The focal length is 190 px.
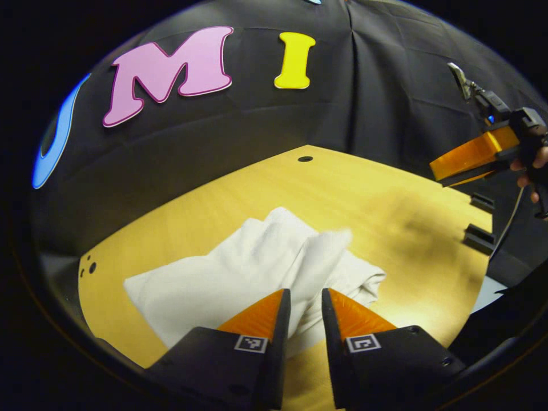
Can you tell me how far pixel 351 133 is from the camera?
2.478 ft

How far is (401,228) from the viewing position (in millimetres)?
273

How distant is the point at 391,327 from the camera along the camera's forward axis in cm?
6.1

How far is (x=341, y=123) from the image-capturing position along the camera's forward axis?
0.734 metres

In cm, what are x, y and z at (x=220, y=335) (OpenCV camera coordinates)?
(-3.0, 7.0, 6.5)

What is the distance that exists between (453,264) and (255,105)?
0.641 m

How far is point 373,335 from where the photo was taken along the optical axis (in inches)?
2.14

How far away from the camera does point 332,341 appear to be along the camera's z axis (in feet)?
0.207

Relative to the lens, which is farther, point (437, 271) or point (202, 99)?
point (202, 99)

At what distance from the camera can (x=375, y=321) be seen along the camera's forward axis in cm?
7.2

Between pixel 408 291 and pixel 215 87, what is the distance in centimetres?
62.5

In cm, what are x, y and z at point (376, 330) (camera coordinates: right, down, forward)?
(5.0, 7.6, 6.3)

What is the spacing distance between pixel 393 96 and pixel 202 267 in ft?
3.115

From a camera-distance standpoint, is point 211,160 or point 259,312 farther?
point 211,160

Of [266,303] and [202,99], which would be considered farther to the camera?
[202,99]

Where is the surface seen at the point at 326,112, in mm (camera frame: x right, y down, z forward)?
(198, -442, 642)

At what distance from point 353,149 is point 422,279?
2.542 ft

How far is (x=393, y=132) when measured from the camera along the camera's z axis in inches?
25.14

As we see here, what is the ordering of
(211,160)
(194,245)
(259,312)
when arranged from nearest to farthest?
(259,312)
(194,245)
(211,160)

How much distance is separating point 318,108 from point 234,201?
52.1 cm

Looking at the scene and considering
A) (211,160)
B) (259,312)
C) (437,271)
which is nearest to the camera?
(259,312)

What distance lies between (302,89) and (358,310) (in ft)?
2.261

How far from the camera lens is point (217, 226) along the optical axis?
377 mm
